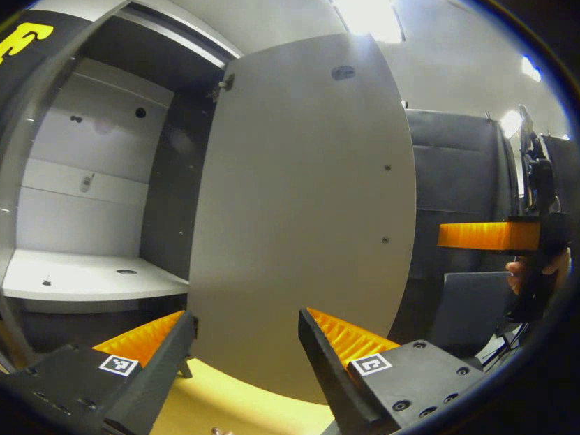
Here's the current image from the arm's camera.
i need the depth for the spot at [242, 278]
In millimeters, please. 338 mm
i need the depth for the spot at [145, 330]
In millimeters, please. 95 mm
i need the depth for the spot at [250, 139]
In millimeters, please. 361 mm
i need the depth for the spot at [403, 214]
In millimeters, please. 246 mm
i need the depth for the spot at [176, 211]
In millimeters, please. 454 mm
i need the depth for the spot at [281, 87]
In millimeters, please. 346 mm
